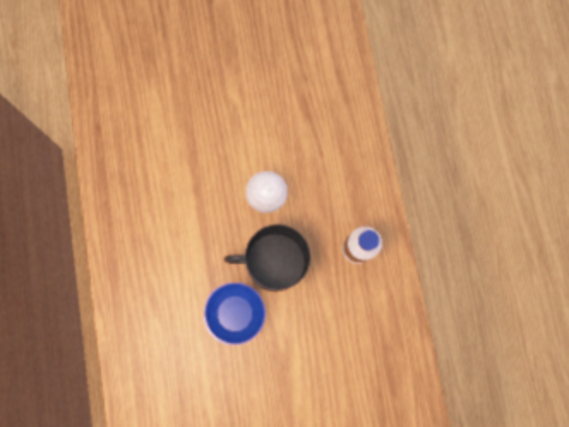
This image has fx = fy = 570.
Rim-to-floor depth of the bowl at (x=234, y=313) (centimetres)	2.5
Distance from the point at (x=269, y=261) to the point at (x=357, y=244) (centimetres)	15.3
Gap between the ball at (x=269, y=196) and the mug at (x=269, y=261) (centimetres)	3.0
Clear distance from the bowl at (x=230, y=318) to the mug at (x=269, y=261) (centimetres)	0.8
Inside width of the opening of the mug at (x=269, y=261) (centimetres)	9.6
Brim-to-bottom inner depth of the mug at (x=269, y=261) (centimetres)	8.8
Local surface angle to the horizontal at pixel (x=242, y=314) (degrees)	2
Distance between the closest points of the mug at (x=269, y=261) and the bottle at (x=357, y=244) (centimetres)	6.2
